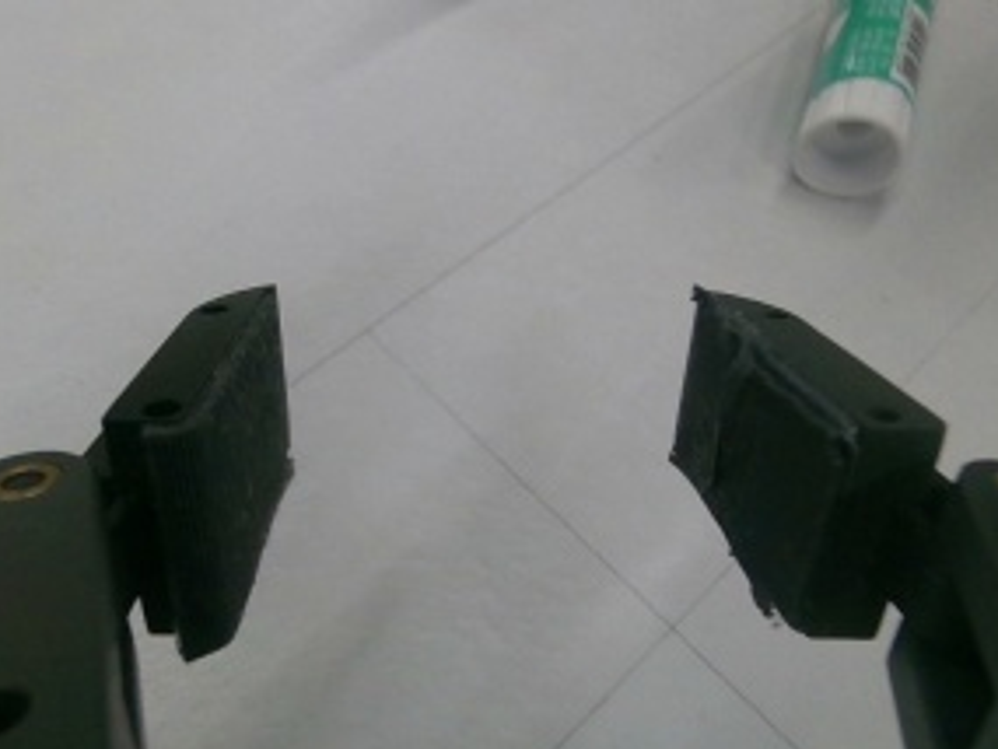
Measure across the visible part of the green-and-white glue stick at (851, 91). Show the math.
Actual size: about 2.3 cm
Edge pixels: (814, 84), (910, 103)
Apparent size = sqrt((910 - 814)^2 + (103 - 84)^2) = 98 px
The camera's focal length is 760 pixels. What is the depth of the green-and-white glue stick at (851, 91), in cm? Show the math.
Depth = focal length * actual size / apparent size = 760 * 2.3 / 98 = 17.8 cm
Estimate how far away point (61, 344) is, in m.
0.177
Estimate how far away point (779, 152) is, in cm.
20.7
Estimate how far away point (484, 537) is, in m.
0.156
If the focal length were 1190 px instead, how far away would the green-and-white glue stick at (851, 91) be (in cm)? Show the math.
Depth = focal length * actual size / apparent size = 1190 * 2.3 / 98 = 27.9 cm
